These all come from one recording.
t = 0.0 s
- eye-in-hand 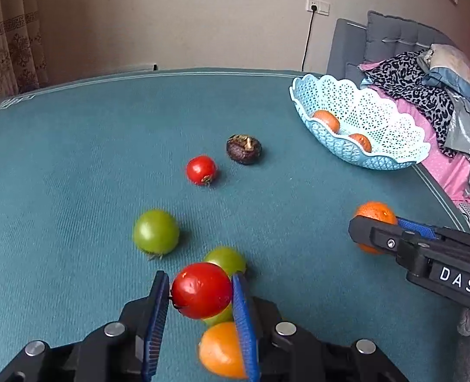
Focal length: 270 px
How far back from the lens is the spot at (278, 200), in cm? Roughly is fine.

27 centimetres.

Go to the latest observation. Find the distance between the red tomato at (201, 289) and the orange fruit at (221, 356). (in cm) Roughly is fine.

6 centimetres.

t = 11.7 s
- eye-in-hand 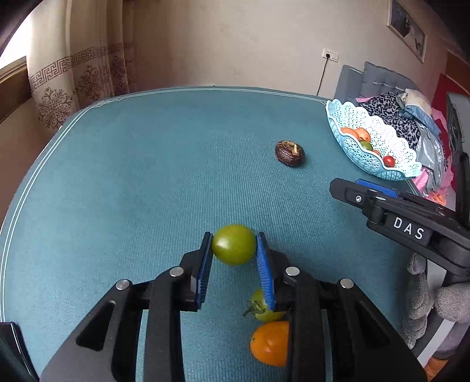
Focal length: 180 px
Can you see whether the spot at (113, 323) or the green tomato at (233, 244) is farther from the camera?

The green tomato at (233, 244).

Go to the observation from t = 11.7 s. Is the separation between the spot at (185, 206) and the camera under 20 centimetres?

Yes.

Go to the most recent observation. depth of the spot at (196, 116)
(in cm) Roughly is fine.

29 centimetres.

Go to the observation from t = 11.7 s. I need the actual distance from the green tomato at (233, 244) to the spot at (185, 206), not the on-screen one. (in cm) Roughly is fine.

8 centimetres.

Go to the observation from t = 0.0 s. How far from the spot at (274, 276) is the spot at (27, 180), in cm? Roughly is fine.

27 centimetres.

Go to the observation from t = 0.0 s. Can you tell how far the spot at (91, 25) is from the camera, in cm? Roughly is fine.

101 centimetres.

